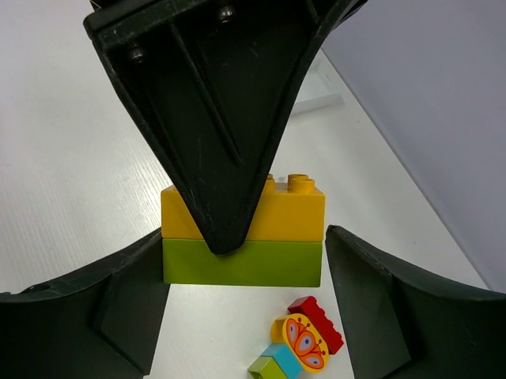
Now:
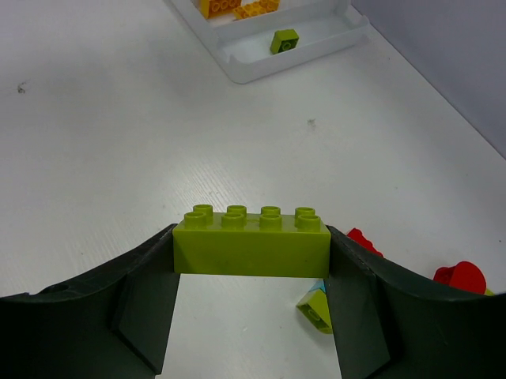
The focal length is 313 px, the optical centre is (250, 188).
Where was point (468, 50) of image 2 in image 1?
[428, 128]
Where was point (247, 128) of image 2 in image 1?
hidden
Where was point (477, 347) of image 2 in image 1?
on the gripper
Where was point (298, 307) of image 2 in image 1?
[249, 372]
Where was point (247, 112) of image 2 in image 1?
hidden
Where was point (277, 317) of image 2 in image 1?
out of view
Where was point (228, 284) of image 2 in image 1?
[185, 345]
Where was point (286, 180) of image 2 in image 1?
hidden
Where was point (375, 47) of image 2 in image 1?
[348, 109]
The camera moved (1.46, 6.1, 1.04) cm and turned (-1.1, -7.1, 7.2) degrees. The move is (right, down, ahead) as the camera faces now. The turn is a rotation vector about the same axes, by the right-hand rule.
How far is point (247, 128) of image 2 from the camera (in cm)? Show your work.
Same point in image 1: hidden, so can't triangulate
Depth by eye ≈ 39.8 cm
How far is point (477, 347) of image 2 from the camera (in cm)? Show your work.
Same point in image 1: it moves with the camera, so can't triangulate
Depth by eye ≈ 4.7 cm
